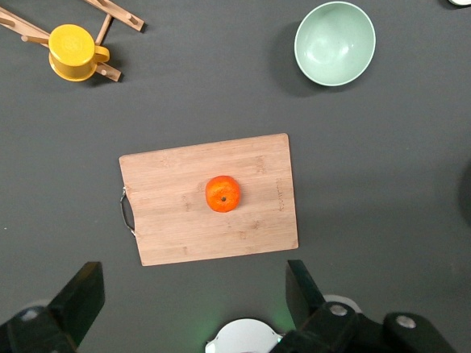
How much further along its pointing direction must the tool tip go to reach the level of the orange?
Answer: 0.400 metres along the approach axis.
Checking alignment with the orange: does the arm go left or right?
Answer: The orange? right.
